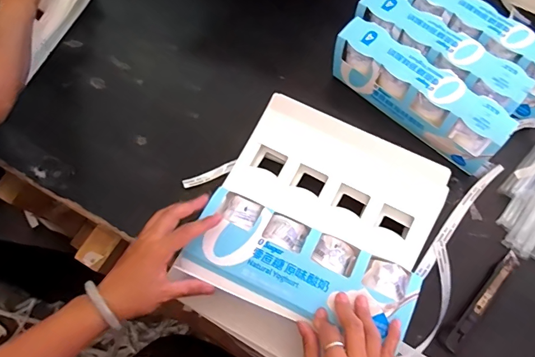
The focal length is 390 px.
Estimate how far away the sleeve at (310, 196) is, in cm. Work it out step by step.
Edges: (212, 195), (418, 287)
Real size across the line of sight ≈ 29.1 cm
Apparent size = √((418 - 212)² + (287 - 195)²) = 226 px
Depth = focal length · real size / apparent size = 390 · 29.1 / 226 = 50.2 cm
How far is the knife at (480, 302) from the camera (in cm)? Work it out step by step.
Edges: (516, 254), (446, 349)
Real size across the line of sight ≈ 15.5 cm
Apparent size = √((516 - 446)² + (349 - 254)²) = 118 px
Depth = focal length · real size / apparent size = 390 · 15.5 / 118 = 51.2 cm
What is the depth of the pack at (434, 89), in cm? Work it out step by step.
Edges: (337, 34), (498, 151)
Real size across the line of sight ≈ 29.1 cm
Apparent size = √((498 - 337)² + (151 - 34)²) = 199 px
Depth = focal length · real size / apparent size = 390 · 29.1 / 199 = 57.0 cm
